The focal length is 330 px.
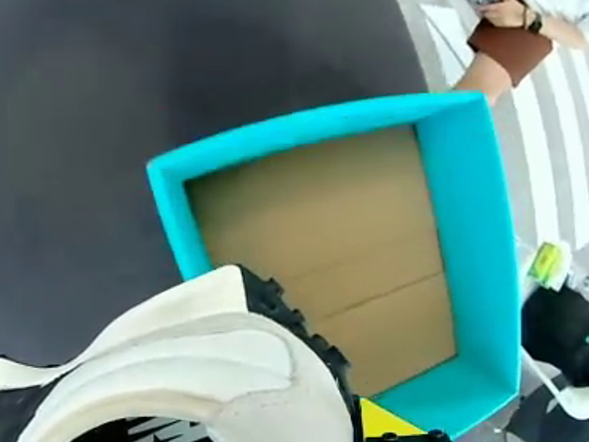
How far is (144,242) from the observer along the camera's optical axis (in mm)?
349

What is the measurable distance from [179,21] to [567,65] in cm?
235.6

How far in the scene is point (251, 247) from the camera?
368mm

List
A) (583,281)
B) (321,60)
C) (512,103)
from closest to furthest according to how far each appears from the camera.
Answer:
(321,60) < (583,281) < (512,103)

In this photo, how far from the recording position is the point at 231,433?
62 mm

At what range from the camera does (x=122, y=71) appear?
0.331m

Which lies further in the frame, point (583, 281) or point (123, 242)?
point (583, 281)

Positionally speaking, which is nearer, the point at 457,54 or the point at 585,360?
the point at 585,360

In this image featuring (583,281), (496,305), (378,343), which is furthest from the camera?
(583,281)

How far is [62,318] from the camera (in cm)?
32.8

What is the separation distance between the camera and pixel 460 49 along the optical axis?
125.4 cm

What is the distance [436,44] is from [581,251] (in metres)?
1.603

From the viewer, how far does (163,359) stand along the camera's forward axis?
0.269 feet

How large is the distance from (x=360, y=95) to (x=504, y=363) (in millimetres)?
384

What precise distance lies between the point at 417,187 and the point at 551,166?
5.483ft

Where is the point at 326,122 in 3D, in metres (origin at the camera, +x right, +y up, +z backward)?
(0.024, 0.082, -0.267)

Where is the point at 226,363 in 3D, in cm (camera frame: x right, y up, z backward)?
(-1.9, -3.7, -8.1)

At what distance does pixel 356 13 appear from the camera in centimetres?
38.3

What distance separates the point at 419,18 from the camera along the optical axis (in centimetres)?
120.8

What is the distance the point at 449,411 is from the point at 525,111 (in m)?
1.691

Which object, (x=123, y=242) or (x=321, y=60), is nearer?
(x=123, y=242)

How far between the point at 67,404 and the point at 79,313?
13.02 inches

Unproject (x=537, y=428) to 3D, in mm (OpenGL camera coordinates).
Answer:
(900, -746, -808)
